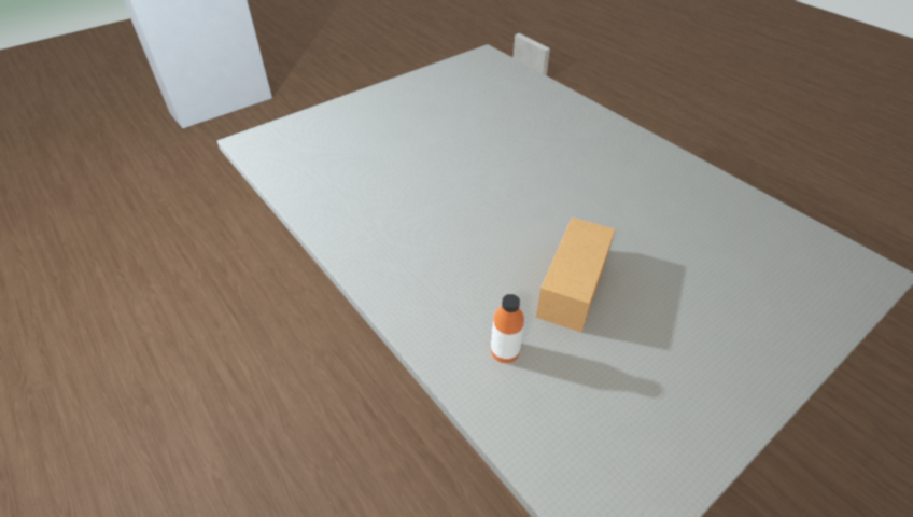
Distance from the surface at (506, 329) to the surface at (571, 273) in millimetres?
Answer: Approximately 192 millimeters.
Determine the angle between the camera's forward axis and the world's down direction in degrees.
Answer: Approximately 44 deg.
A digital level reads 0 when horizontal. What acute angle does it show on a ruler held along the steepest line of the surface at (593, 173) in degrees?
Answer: Approximately 0 deg.
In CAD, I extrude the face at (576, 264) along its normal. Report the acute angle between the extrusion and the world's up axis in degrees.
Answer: Approximately 0 deg.
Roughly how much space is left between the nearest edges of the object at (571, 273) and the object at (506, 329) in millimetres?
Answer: Approximately 75 millimeters.
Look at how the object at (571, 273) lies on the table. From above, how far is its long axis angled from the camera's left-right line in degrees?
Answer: Approximately 66 deg.
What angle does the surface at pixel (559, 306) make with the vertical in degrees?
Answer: Approximately 0 deg.
